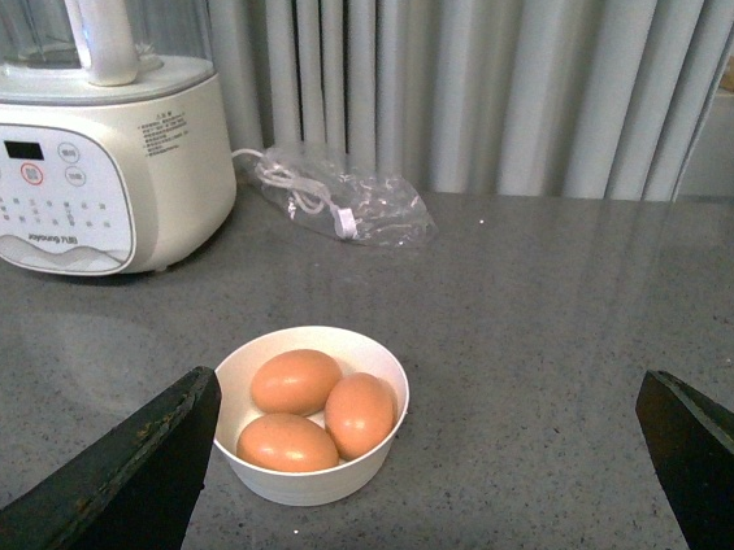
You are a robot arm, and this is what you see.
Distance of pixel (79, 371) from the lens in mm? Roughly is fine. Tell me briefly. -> Looks like 386 millimetres.
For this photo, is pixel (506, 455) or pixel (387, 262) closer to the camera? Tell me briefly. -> Pixel (506, 455) is closer to the camera.
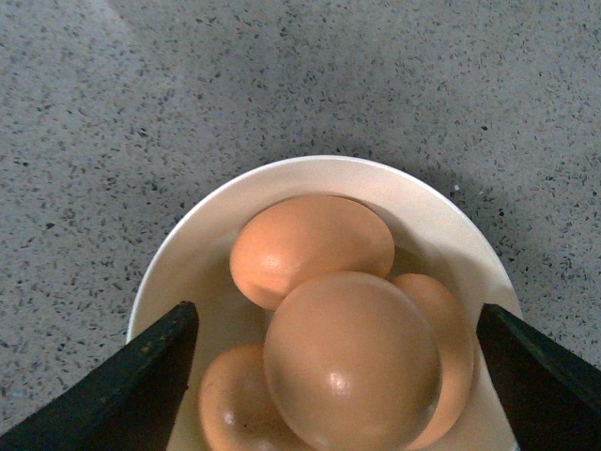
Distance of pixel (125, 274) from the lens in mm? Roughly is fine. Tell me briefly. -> Looks like 151 millimetres.
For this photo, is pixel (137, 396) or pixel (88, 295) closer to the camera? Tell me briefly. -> Pixel (137, 396) is closer to the camera.
